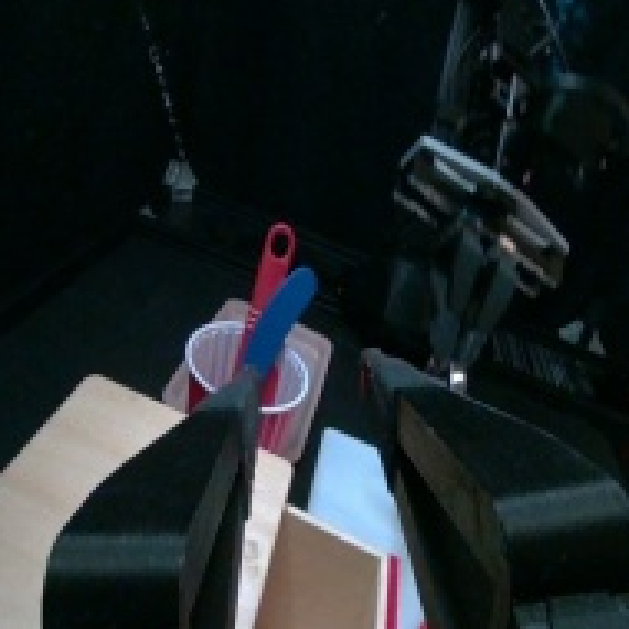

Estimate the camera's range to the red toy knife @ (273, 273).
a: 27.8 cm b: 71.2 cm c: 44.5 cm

c

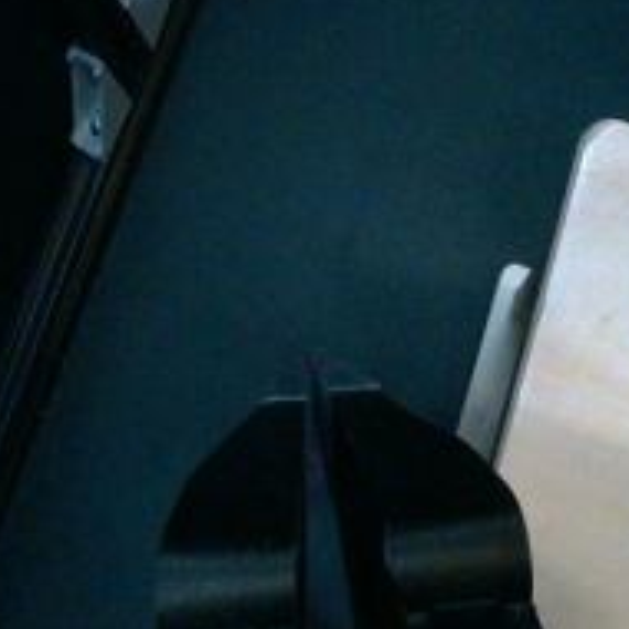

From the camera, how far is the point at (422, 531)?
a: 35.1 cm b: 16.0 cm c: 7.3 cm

c

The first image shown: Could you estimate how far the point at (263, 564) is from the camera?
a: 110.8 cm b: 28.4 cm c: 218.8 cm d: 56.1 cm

b

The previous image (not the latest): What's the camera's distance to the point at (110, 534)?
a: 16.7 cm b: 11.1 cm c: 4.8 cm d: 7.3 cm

d

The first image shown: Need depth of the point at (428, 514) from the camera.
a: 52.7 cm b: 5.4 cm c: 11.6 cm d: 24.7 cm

c

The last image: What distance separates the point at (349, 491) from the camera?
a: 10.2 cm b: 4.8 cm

a

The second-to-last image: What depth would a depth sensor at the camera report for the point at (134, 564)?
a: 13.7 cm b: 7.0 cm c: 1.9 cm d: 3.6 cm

b

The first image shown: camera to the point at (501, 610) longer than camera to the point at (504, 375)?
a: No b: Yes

a

